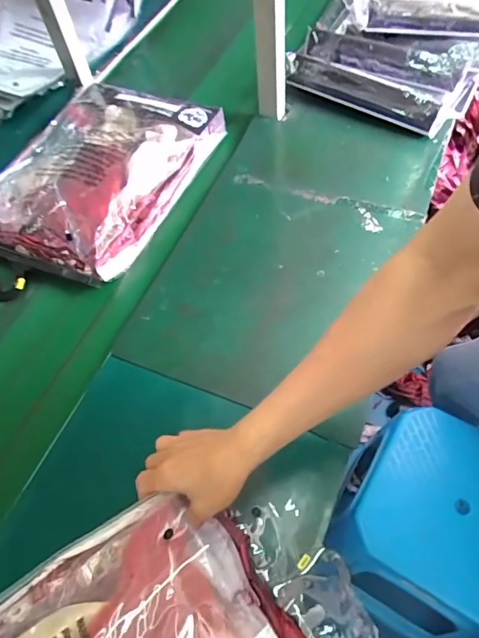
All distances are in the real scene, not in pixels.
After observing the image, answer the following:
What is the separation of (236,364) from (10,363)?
1.131 ft

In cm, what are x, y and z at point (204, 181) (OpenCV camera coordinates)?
(-6.1, -24.0, 77.5)

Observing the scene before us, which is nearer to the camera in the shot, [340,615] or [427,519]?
[340,615]

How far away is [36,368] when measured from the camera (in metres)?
0.639

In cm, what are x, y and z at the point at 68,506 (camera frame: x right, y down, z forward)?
(-20.9, 22.9, 52.1)

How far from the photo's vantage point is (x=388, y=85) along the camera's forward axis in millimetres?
819

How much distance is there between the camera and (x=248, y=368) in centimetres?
56.8

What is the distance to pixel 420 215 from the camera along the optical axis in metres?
0.690

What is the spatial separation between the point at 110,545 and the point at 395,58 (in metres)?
0.915

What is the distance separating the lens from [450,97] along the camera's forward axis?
0.813 meters

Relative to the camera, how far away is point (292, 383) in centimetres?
39.8

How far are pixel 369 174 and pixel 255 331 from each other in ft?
1.173

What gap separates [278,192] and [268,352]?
1.001 ft

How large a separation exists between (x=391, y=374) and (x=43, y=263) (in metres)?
0.543

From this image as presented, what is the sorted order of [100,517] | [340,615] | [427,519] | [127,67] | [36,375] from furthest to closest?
1. [127,67]
2. [427,519]
3. [36,375]
4. [100,517]
5. [340,615]

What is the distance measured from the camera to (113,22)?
40.54 inches

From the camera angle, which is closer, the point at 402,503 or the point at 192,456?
the point at 192,456

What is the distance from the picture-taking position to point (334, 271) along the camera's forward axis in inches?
25.38

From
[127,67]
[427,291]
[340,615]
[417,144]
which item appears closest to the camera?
[427,291]

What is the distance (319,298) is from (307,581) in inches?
14.07

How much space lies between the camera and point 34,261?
68.4 centimetres

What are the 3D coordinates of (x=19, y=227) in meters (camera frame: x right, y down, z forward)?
(-0.345, -0.143, 0.696)

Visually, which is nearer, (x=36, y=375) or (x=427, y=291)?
(x=427, y=291)
